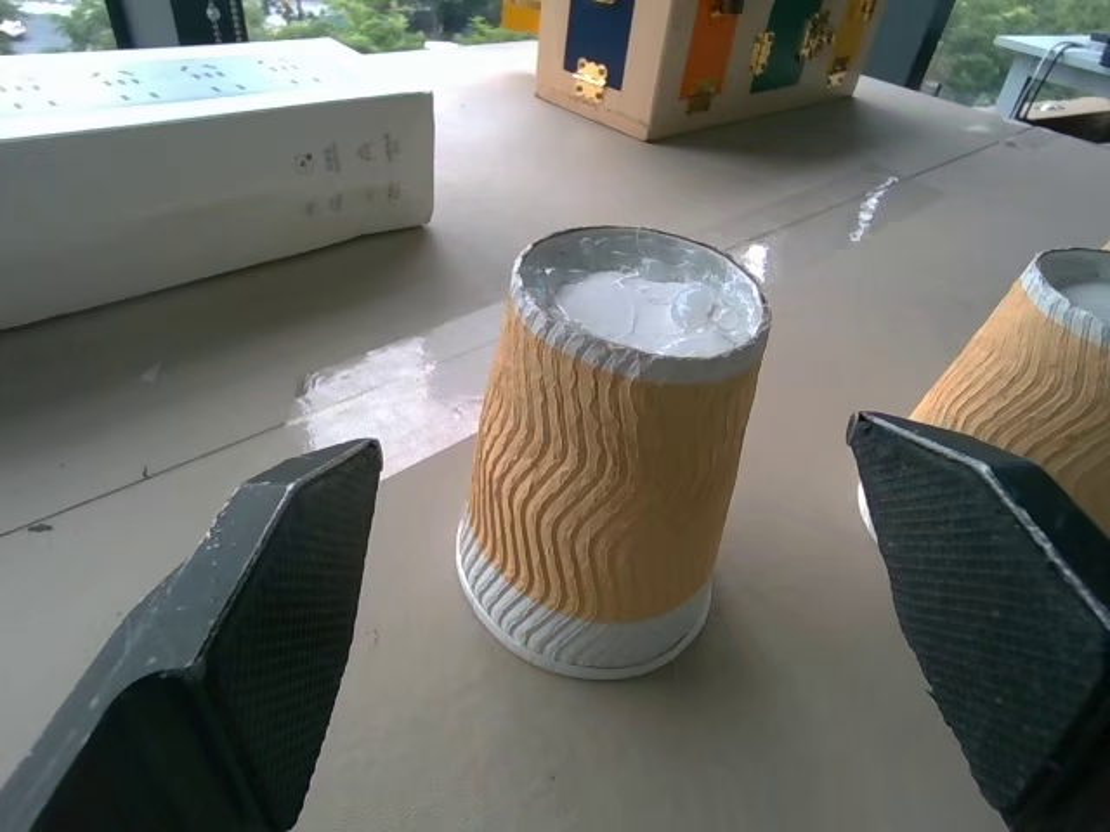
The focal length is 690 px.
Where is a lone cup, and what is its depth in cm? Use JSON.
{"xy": [618, 451], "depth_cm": 12.6}
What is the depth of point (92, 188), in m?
0.227
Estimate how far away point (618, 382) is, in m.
0.119
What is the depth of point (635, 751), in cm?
14.6
